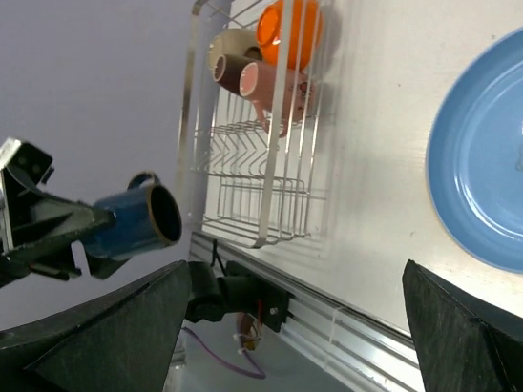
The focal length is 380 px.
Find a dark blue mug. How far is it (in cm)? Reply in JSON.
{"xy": [144, 210], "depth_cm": 34.3}
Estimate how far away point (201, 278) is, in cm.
57.7
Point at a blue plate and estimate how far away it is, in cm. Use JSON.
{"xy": [517, 145], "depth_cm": 32.1}
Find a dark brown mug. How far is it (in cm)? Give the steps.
Location: (229, 67)
Edges: (223, 87), (238, 55)
Size in the image = sqrt((238 - 223)^2 + (87 - 55)^2) = 35 px
Actual size ≈ 5.3 cm
Depth = focal length * actual size / size in the image = 380 * 5.3 / 35 = 57.5 cm
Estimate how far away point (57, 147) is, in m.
0.690
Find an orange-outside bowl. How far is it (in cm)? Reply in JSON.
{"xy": [269, 22], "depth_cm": 52.2}
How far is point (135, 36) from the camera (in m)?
0.733
